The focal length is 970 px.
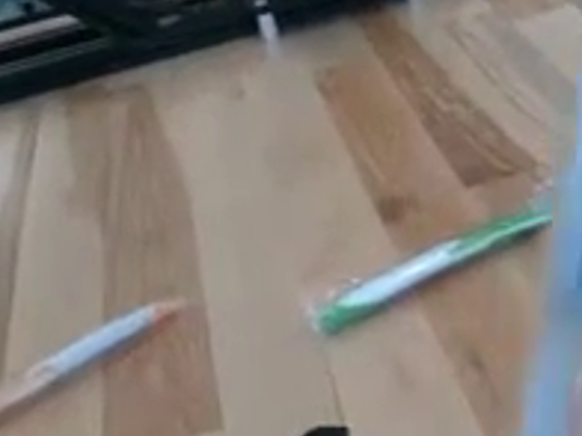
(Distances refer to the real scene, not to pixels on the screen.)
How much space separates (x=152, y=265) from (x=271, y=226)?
2.33 inches

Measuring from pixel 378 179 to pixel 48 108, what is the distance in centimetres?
28.4

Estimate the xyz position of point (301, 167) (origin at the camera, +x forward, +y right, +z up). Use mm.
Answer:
(521, 7, 26)

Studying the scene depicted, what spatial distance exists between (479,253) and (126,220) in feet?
0.641

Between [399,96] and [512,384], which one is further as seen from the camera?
[399,96]

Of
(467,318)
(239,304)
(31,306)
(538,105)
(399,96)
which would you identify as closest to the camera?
(467,318)

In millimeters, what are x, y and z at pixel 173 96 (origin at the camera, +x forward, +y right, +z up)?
(648, -73, 77)

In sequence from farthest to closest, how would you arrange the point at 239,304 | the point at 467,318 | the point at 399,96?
the point at 399,96
the point at 239,304
the point at 467,318

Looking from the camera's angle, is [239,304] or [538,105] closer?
[239,304]

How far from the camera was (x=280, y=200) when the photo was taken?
495mm

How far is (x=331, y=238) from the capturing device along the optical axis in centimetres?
45.3

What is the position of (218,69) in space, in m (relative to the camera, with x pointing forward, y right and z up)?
(0.666, -0.046, 0.098)

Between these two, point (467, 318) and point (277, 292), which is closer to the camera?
point (467, 318)

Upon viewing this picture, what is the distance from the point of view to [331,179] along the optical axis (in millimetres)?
500

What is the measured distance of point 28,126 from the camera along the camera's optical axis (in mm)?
661

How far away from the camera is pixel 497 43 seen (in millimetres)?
598

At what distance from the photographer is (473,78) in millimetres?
564

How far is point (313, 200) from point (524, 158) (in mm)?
106

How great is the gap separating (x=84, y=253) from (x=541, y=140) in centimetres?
23.7

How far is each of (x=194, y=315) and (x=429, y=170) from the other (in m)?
0.142

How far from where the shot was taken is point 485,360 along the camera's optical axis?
0.353 m

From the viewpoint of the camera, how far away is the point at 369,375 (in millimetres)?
362

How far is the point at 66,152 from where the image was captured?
609 mm
